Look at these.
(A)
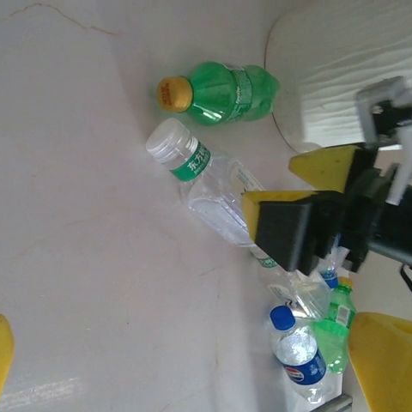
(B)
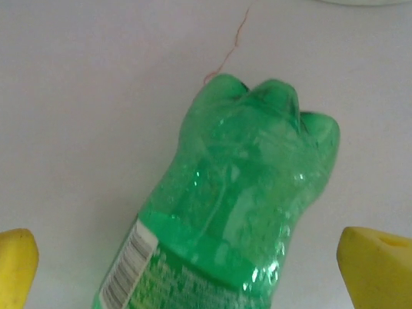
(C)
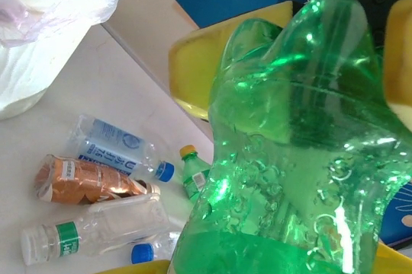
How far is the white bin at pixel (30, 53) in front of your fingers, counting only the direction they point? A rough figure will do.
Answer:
Looks like 245 millimeters.
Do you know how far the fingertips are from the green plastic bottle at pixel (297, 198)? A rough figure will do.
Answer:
It measures 44 millimeters.
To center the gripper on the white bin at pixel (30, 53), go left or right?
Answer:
The white bin at pixel (30, 53)? left.
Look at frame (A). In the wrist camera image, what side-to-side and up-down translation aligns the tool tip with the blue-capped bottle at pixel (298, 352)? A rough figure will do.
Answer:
I'd say 166 millimeters right and 306 millimeters down.
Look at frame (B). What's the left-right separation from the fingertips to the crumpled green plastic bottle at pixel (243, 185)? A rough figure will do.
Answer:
It comes to 19 millimeters right.
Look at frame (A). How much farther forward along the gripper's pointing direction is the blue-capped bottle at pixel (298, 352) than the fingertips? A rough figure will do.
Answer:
Roughly 257 millimeters ahead of the tips.
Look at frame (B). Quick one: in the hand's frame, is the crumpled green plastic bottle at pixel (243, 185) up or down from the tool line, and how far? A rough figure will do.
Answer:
Jog 13 millimeters up.
